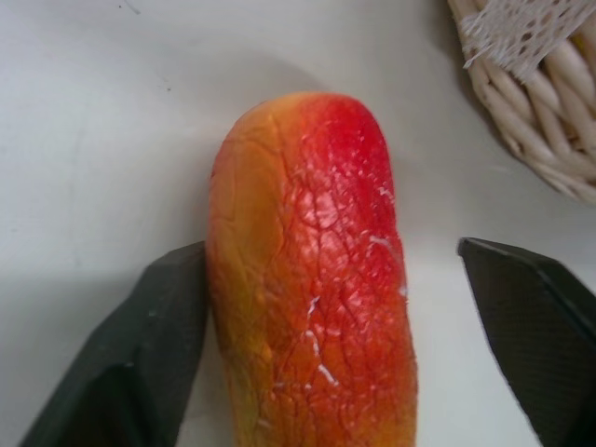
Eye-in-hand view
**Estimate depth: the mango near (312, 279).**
6.7 cm

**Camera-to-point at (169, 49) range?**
10.8 cm

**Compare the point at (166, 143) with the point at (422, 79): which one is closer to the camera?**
the point at (166, 143)

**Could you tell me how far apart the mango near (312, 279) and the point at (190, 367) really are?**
3.1 cm

